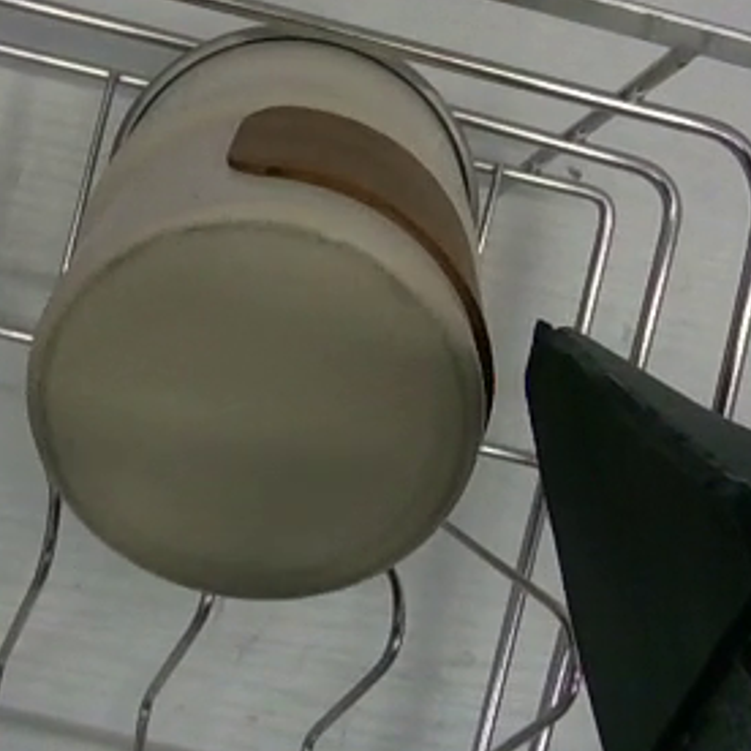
true width of the round matte cup located at (259, 363): 6 cm.
lens-to-round matte cup located at (259, 363) distance: 14 cm.
est. length of the round matte cup located at (259, 363): 10 cm.
